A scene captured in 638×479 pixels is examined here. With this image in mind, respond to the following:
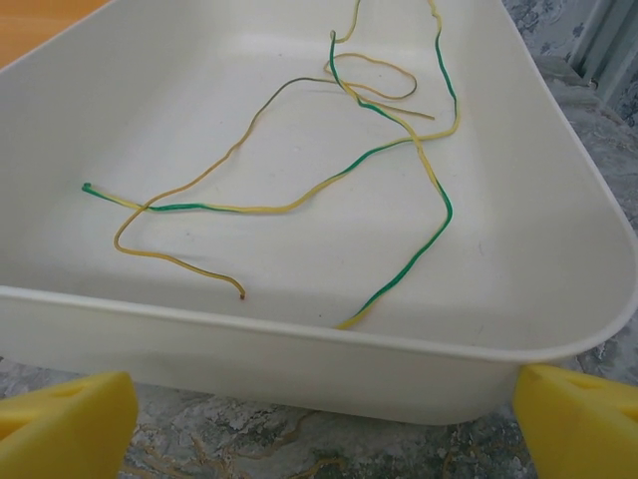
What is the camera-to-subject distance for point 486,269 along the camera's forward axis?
0.656 ft

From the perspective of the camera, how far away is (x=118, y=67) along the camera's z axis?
0.236 metres

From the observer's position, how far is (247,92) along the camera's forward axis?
1.037 ft

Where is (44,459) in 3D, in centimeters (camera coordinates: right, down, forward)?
(-4.7, 3.7, 6.5)

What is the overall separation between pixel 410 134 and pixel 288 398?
21.9 cm

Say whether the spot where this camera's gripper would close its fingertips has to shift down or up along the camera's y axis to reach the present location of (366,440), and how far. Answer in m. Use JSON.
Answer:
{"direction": "down", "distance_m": 0.041}

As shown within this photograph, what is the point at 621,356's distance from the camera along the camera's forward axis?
6.81 inches

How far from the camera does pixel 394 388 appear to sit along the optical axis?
0.110m

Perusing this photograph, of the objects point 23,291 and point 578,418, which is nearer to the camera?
point 578,418

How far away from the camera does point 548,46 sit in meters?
0.426

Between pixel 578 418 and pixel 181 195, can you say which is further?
pixel 181 195

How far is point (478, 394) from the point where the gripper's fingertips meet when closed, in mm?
44

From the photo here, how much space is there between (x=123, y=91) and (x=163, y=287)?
13.8 centimetres

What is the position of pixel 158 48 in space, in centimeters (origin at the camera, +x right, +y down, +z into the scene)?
(-11.6, -13.7, 27.6)

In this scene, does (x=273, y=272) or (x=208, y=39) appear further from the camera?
(x=208, y=39)

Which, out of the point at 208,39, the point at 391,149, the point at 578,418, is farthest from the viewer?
the point at 208,39

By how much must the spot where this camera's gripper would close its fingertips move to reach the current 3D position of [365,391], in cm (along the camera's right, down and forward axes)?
(1.2, 0.9, 2.1)

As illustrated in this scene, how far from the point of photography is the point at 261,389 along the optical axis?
0.125m

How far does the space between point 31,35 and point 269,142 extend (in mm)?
304

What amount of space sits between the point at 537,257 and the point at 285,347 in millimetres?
123

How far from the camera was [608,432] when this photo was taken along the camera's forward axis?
0.212ft

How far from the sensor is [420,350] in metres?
0.089

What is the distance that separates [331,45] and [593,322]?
33.8 cm

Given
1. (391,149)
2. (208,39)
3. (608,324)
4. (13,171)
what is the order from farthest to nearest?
(208,39) > (391,149) > (13,171) > (608,324)

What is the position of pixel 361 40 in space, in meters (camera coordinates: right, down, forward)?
(0.039, -0.188, 0.365)

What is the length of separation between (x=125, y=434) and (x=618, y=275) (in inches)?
5.42

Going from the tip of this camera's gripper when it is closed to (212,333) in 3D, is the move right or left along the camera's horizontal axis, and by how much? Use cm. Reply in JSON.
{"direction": "left", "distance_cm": 2.8}
